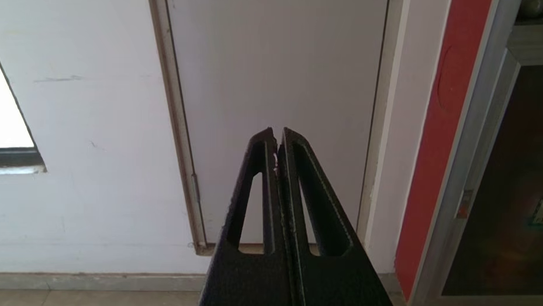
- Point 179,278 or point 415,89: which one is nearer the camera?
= point 415,89
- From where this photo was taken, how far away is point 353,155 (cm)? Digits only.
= 110.6
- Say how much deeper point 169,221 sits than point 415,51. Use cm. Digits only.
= 32.1
